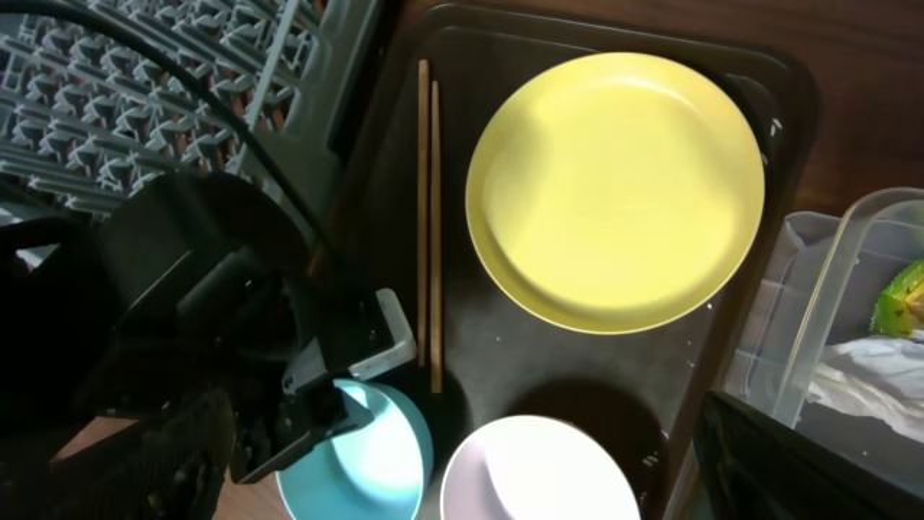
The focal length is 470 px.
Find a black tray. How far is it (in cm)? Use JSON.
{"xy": [617, 383], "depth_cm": 31.1}
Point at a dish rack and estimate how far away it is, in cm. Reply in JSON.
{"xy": [107, 124], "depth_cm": 47.6}
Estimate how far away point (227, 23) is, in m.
0.432
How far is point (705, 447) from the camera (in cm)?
9.2
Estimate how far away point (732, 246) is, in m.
0.286
